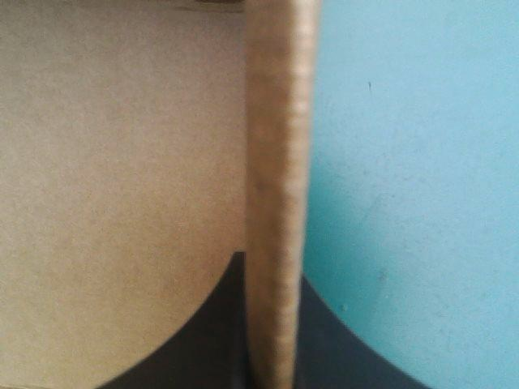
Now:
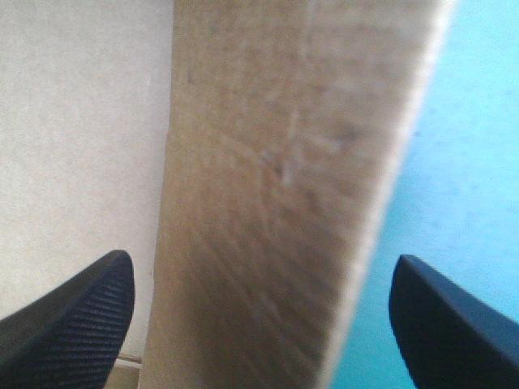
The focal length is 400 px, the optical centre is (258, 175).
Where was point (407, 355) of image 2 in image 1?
on the gripper
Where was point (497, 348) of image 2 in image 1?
on the gripper
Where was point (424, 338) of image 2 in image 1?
on the gripper
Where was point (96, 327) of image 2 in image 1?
on the gripper
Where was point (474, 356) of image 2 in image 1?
on the gripper
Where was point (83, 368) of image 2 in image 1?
on the gripper
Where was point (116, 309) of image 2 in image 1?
on the gripper
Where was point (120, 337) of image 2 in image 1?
on the gripper
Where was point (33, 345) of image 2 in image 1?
on the gripper
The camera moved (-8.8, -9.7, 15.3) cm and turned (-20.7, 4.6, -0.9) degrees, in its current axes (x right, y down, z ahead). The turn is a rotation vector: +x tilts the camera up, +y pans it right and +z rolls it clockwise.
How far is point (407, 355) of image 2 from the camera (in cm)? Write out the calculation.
Match in image 1: it moves with the camera, so can't triangulate
Depth by eye ~ 11.0 cm
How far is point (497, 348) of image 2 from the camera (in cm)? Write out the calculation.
Match in image 1: it moves with the camera, so can't triangulate
Depth by eye ~ 7.3 cm
